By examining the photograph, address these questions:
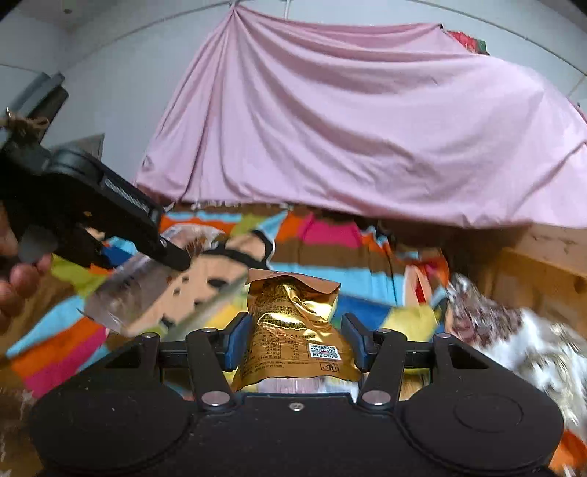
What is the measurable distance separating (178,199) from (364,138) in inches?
23.89

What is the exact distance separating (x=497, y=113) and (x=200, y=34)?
1.315 metres

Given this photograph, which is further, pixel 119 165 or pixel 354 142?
pixel 119 165

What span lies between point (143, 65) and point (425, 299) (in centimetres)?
168.0

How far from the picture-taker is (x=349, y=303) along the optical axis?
45.9 centimetres

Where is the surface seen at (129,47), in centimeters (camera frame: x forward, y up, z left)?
(108.0, 126.7, 102.8)

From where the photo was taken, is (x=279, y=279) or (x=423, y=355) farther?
(x=279, y=279)

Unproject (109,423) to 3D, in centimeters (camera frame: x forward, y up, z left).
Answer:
(3.8, -3.5, 3.9)

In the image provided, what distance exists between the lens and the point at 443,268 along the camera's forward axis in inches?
21.59

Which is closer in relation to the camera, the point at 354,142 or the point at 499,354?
the point at 499,354

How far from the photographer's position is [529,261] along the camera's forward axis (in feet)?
1.268

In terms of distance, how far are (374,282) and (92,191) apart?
0.464 m

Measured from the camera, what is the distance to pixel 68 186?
106 millimetres

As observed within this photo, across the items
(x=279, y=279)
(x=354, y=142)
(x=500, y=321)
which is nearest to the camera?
(x=279, y=279)

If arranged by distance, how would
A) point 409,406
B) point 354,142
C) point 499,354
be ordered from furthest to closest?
1. point 354,142
2. point 499,354
3. point 409,406

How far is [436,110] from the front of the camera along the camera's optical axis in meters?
0.526

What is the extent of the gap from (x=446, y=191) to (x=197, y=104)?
904 mm

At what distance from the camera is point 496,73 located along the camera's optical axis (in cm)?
43.5

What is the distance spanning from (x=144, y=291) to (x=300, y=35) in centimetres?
97.4

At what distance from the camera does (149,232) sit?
15.4 cm

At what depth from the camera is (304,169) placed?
0.693 meters

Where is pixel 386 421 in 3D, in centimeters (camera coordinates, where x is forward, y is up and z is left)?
(4.8, -3.6, -1.9)

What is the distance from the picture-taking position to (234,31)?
2.890 feet
